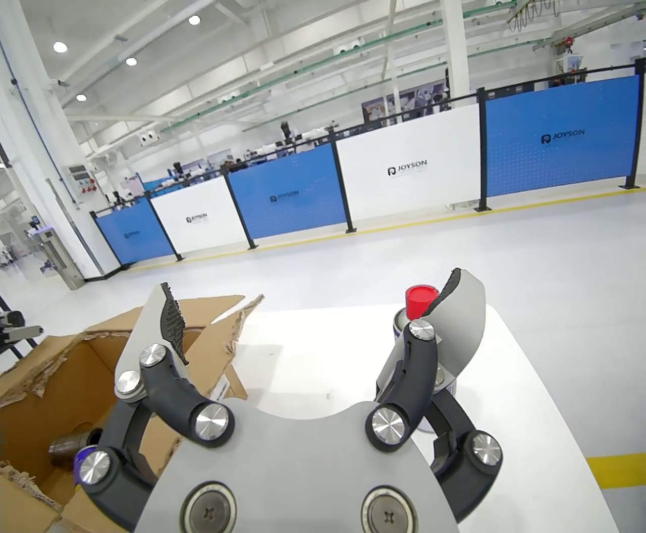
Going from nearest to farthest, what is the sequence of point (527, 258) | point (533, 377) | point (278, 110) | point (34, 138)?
point (533, 377) < point (527, 258) < point (34, 138) < point (278, 110)

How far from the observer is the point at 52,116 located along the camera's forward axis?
3.302 m

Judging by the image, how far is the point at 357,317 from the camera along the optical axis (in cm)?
53.3

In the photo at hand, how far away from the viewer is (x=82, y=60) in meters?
3.545

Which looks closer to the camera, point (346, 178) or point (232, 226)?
point (346, 178)

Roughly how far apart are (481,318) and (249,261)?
3.138 meters

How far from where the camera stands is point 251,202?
323.1cm

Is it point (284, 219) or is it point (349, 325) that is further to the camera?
point (284, 219)

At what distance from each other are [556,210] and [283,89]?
5.017 metres

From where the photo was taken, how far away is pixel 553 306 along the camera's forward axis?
116.2cm

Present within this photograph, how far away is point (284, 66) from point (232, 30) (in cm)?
104.5

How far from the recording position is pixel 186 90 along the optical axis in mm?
4876

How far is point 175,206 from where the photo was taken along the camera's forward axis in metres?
3.580

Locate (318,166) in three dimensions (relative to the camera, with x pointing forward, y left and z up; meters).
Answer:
(2.790, -0.174, 1.110)

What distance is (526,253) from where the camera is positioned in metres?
1.608

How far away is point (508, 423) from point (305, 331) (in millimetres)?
372

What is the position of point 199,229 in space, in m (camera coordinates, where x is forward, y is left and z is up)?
(3.649, 1.545, 0.490)

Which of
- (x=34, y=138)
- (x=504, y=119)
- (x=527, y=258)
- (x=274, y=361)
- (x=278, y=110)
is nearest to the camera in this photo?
(x=274, y=361)

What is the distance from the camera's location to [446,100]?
225.7cm

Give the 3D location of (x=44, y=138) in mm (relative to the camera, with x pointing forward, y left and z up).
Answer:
(3285, 3641, 1795)

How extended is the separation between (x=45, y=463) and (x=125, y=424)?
1.752 feet

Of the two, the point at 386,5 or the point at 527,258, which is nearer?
the point at 527,258

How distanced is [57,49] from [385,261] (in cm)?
541.4
